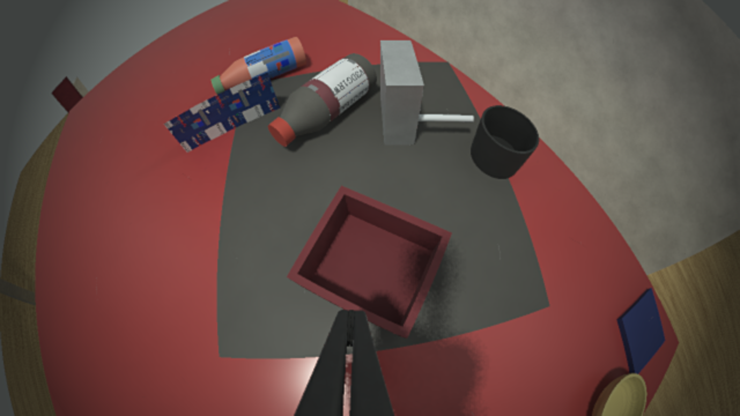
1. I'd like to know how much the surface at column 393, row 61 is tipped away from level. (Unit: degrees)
0
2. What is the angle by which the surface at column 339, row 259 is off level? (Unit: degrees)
0
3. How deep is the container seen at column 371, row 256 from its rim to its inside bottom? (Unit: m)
0.038
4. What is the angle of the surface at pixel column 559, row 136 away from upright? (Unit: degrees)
0
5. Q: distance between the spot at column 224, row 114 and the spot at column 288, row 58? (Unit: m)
0.123
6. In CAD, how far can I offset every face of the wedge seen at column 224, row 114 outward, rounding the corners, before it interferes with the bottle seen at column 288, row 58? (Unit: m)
0.036
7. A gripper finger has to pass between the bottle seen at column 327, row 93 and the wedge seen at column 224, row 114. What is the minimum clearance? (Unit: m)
0.035
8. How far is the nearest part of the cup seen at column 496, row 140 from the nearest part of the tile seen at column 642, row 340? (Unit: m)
0.210
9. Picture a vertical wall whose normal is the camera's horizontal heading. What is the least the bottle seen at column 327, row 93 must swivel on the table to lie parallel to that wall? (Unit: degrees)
51
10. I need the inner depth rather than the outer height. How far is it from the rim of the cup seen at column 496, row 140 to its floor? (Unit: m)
0.046
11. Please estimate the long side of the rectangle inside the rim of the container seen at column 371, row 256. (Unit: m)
0.083
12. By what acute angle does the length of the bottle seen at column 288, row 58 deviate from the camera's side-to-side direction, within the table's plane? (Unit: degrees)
28
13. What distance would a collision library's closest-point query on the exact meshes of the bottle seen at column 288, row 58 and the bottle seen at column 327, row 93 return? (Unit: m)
0.069
